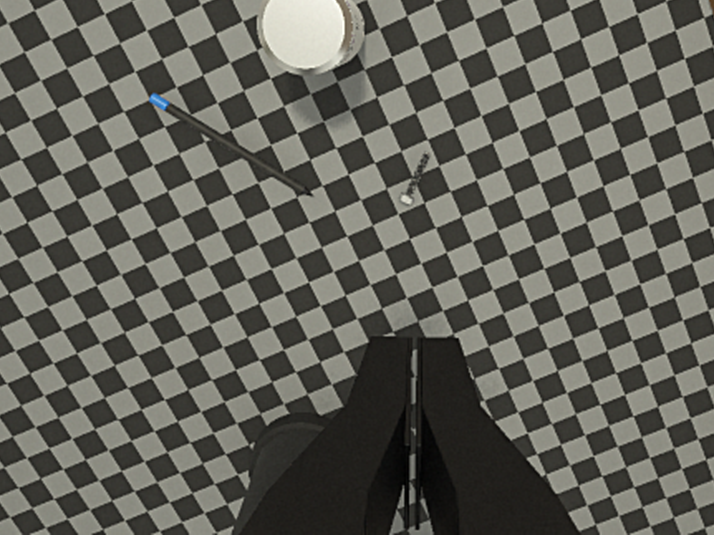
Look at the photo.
Q1. The surface at <312, 10>: nearer than 70cm to the end effector's fingertips?
A1. Yes

Q2. Moving forward 10cm along where it's aimed, does the hand stay short of the can?
A2. Yes

Q3. How far must you still advance to be level with the bolt in cm?
A3. 42.4cm

Q4. Project the fingertip-to-surface at <512, 214> vector onto the approach axis: how long is it in cm?
A4. 43.2cm

Q5. Find the left/right offset of the can relative to the tips of the gripper. In cm, please.
A5. Left 6.0cm

